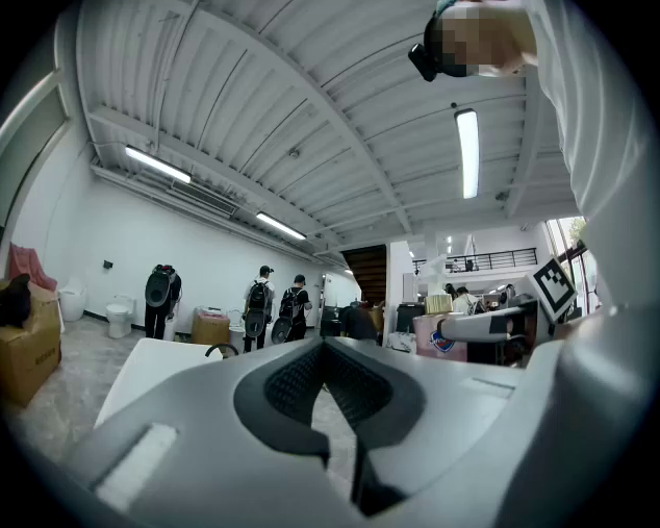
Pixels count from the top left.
Camera-to-point (343, 151) range? (Unit: m) Roughly is fine.
1.7
Estimate the distance from the camera to point (244, 271). (Unit: m) Roughly is fine.
3.6
What's the depth to point (323, 278)? (Unit: m) Roughly is fine.
5.5
Please give distance of point (227, 174) from point (323, 278). (Unit: m) Roughly is fine.
4.2
Quick one: point (389, 309) nearer the lens than point (343, 201)?
no
Judging from the image, how far is point (213, 240) from point (343, 151)? (Unit: m) Roughly is fine.
3.3
Quick one: depth of point (227, 174)? (Unit: m) Roughly is fine.
1.9
How far from the camera would you say point (213, 240) is? (Unit: m) Roughly is fine.
3.1
